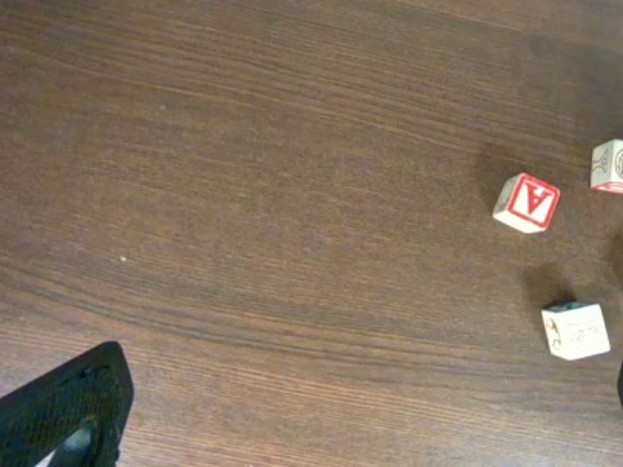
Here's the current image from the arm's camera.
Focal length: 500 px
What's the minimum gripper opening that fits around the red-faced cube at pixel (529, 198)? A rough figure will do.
My estimate is 37 mm.
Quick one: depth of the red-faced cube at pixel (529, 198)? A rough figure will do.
335 mm.
